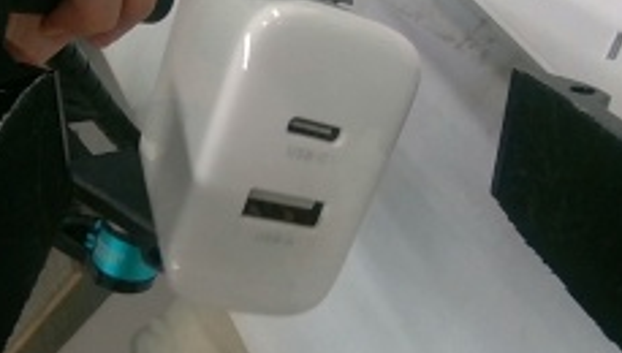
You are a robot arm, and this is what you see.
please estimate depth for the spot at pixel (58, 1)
The spot at pixel (58, 1) sits about 175 mm away.
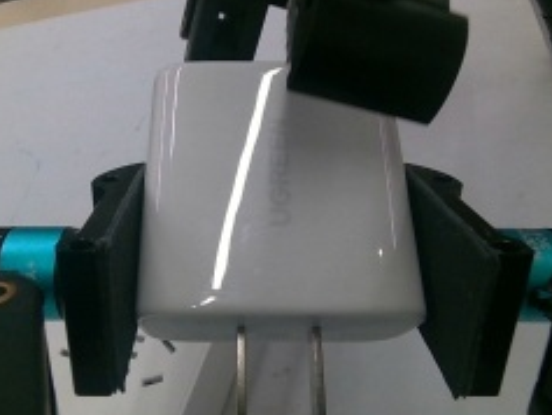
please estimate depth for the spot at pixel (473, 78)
The spot at pixel (473, 78) sits about 281 mm away.
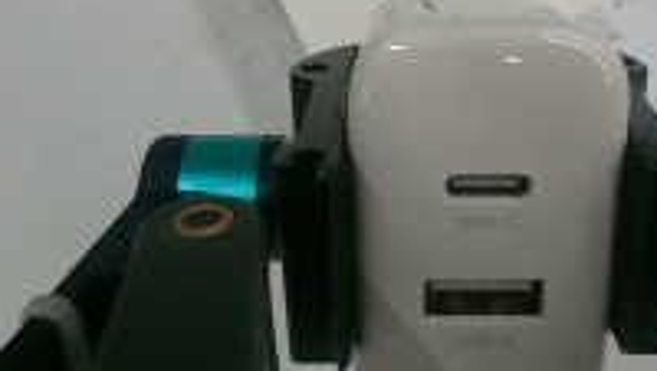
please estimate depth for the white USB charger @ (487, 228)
The white USB charger @ (487, 228) sits about 87 mm away.
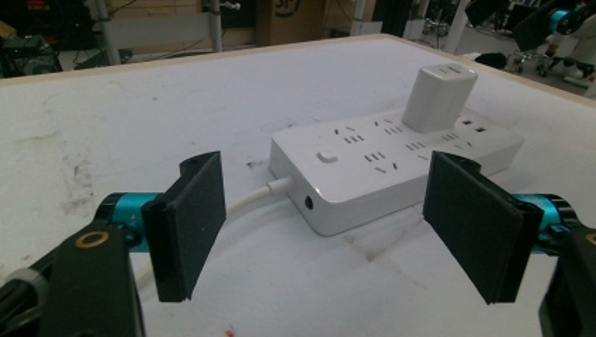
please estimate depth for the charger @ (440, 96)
The charger @ (440, 96) sits about 237 mm away.
